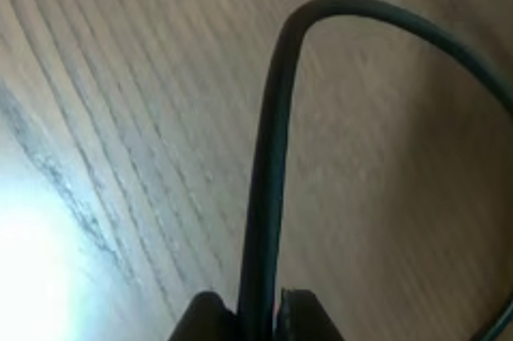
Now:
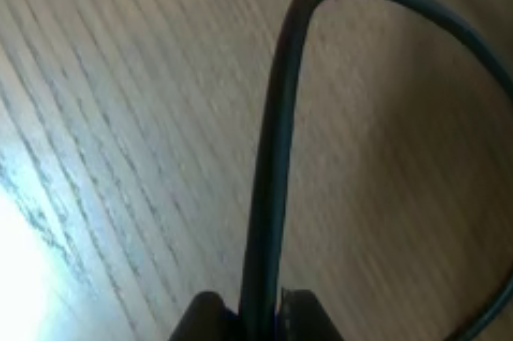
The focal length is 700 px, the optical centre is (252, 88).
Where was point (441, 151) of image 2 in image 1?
[476, 166]
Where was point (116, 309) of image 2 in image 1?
[164, 313]
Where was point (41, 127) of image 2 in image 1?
[97, 137]
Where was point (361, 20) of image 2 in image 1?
[400, 42]
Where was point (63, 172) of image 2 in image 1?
[116, 180]
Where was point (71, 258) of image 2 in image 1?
[122, 263]
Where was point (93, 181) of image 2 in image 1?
[144, 189]
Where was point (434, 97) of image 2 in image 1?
[470, 115]
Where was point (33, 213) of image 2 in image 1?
[86, 218]
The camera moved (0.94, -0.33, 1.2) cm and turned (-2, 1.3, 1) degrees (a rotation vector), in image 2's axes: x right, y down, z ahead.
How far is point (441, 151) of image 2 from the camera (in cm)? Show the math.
In image 1: (476, 166)
Lens distortion: small
Corrected for the turn = (476, 166) rotated by (2, -1.3, -1) degrees = (459, 137)
Disparity in x = 459 - 441 = 18 px
Pixels from centre = 459 - 252 = 207 px
Depth = (focal length * move right - pixels from centre * move ahead) / disparity = (700 * 0.94 - 207 * 1.2) / 18 = (658 - 248.4) / 18 = 409.6 / 18 = 22.8 cm
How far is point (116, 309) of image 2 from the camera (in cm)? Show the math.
In image 1: (164, 313)
Lens distortion: small
Corrected for the turn = (164, 313) rotated by (2, -1.3, -1) degrees = (153, 289)
Disparity in x = 153 - 116 = 37 px
Pixels from centre = 153 - 252 = -99 px
Depth = (focal length * move right - pixels from centre * move ahead) / disparity = (700 * 0.94 - (-99) * 1.2) / 37 = (658 - (-118.8)) / 37 = 776.8 / 37 = 21.0 cm
